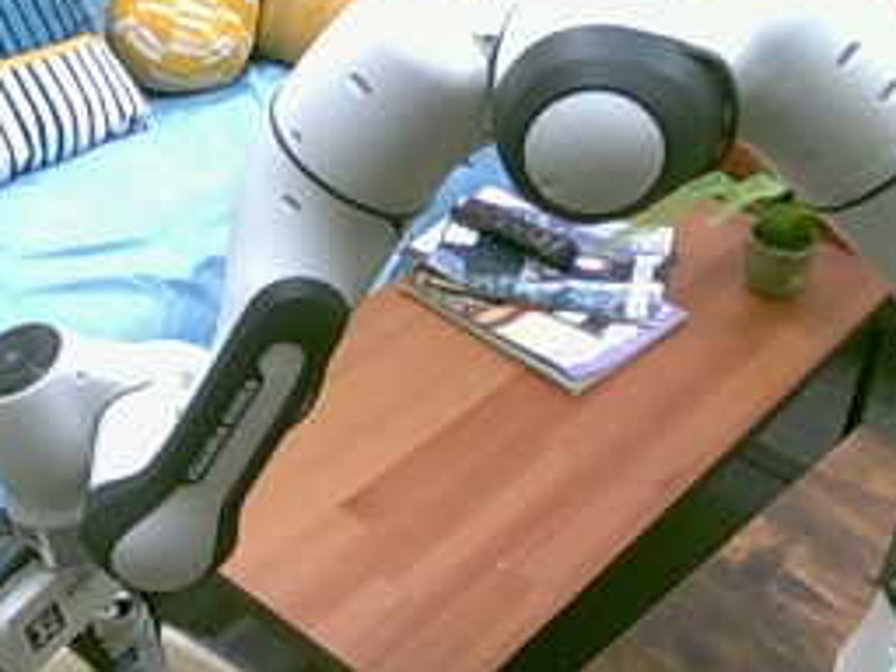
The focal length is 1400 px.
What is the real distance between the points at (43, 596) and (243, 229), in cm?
34.5
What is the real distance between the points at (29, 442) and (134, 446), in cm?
7.6
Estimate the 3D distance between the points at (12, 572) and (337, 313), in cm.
34.7
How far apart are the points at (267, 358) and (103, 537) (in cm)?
16.9
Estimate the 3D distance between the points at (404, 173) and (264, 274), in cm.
10.1
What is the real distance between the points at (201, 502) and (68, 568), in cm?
19.0
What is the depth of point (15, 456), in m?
0.920
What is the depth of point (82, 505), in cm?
96.7
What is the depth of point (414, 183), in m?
0.799
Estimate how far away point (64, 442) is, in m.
0.925
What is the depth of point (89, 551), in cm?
99.1
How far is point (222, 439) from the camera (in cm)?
83.8
